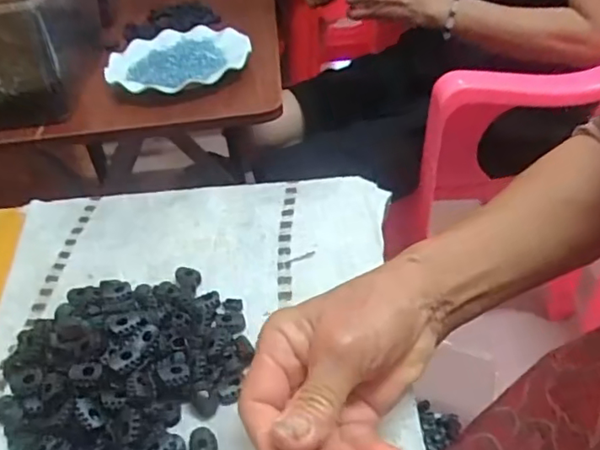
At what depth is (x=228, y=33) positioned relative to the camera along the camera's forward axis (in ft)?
2.48

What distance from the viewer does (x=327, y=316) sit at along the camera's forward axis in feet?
0.94

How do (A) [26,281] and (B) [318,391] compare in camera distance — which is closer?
(B) [318,391]

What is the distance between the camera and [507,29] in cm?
76.7

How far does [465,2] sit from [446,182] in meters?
0.24

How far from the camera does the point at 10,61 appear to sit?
853 mm

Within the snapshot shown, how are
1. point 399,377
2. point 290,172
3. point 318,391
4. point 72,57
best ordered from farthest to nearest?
point 290,172 → point 72,57 → point 399,377 → point 318,391

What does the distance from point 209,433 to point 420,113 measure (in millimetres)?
608

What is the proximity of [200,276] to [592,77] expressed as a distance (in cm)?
55.9

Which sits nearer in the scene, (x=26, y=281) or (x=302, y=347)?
(x=302, y=347)

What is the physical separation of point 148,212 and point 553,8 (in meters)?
0.58

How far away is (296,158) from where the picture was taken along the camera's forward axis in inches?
33.97

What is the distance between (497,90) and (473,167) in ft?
0.44

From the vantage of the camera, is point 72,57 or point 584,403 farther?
point 72,57

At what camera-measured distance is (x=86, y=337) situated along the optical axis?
387 mm

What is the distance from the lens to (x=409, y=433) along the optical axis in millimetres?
356

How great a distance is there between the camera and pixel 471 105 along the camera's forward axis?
0.73 meters

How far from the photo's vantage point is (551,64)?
0.77 m

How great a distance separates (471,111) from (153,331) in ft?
1.71

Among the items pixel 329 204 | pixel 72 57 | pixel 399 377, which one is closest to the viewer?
pixel 399 377

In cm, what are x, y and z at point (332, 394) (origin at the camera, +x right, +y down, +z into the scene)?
(1.5, 7.9, 26.9)

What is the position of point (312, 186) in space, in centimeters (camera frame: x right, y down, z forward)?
(1.2, -3.8, 56.3)

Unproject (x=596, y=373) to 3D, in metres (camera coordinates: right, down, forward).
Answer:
(0.202, 0.102, 0.402)
